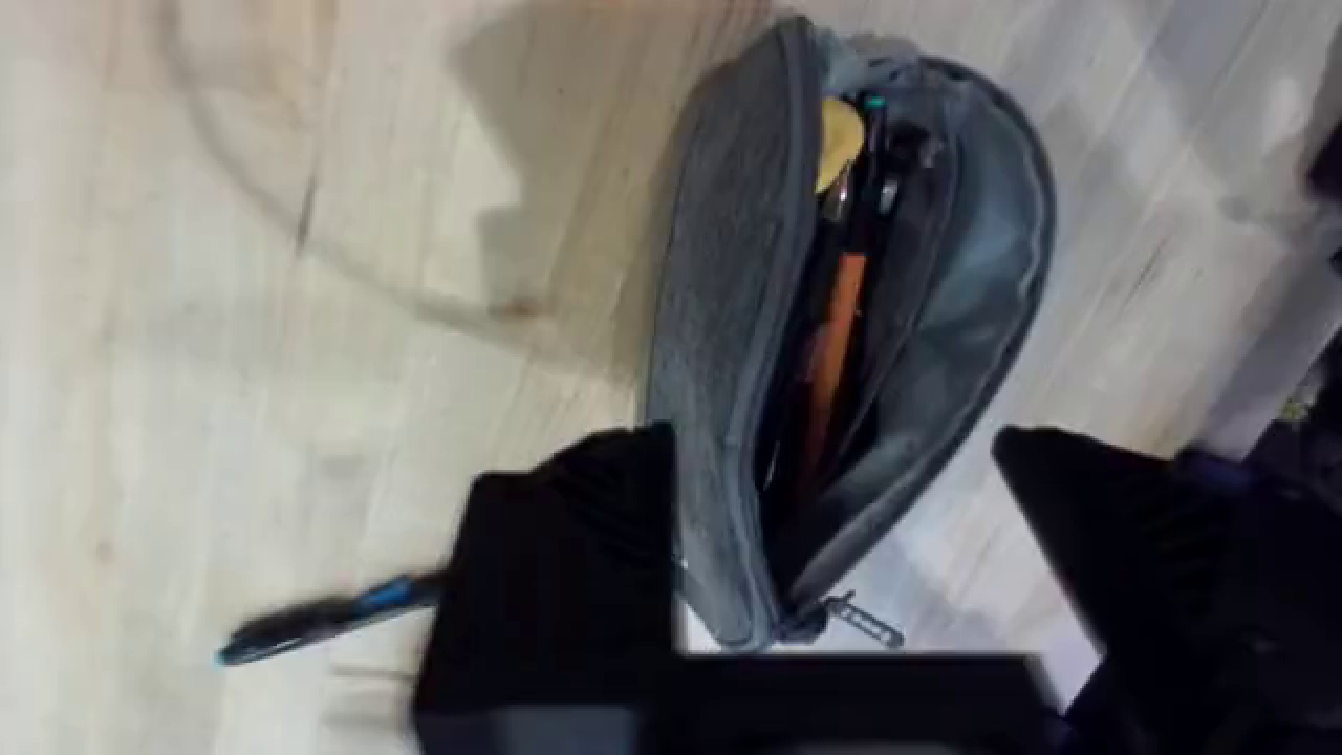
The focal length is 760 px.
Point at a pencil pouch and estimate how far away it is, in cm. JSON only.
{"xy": [766, 558], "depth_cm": 26.6}
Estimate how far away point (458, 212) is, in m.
0.283
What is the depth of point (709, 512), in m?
0.267
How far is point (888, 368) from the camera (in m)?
0.278
